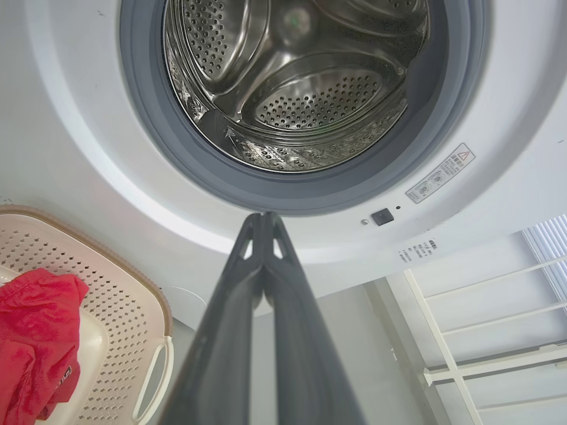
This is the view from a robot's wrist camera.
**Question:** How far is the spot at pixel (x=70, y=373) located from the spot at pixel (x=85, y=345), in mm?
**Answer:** 101 millimetres

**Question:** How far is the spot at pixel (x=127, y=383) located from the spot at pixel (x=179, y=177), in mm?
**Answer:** 306 millimetres

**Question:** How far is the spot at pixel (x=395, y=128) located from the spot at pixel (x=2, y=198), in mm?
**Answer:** 553 millimetres

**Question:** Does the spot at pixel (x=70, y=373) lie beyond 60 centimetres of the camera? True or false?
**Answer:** false

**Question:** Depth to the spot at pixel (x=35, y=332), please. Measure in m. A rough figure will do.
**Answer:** 0.33 metres

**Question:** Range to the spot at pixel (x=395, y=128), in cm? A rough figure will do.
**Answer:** 35 centimetres

